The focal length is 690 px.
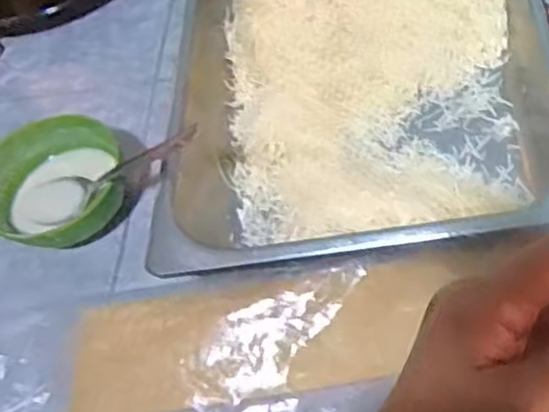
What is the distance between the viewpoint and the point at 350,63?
1.651 feet

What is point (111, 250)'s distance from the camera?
0.511m

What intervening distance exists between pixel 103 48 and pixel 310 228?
27.8 centimetres

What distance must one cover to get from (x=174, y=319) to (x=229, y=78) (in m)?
0.188

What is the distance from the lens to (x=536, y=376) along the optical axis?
0.733ft

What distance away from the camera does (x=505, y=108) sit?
47.3 centimetres

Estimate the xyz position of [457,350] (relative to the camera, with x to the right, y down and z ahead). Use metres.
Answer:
(0.063, 0.050, 0.234)

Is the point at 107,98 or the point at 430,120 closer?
the point at 430,120

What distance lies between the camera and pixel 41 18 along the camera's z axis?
64.2 centimetres

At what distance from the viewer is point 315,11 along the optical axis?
1.657ft

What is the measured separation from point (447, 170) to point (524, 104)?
0.242 ft

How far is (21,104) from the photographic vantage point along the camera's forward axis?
2.011ft

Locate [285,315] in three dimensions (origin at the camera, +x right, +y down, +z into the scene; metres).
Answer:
(0.009, 0.063, 0.419)

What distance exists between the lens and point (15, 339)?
48.4 centimetres

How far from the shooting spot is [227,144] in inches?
20.10

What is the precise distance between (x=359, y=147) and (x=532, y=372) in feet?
0.938

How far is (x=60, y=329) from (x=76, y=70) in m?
0.232

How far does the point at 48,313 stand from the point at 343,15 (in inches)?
11.07

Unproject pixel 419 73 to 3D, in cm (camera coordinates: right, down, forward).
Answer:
(10.9, -9.9, 50.2)
